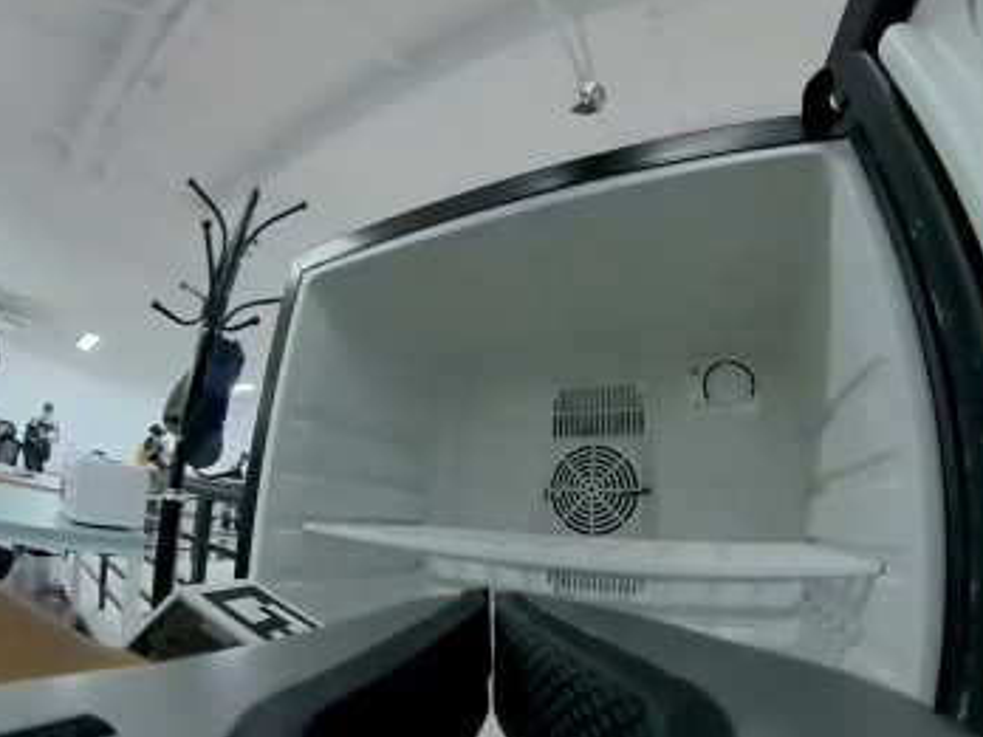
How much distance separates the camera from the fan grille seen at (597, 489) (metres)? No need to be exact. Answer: 0.39 m.
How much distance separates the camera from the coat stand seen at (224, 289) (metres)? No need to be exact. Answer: 1.01 m.
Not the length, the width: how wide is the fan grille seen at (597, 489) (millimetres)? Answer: 86 mm.
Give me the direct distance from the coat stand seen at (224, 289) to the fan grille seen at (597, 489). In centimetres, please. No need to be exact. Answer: 107 cm.
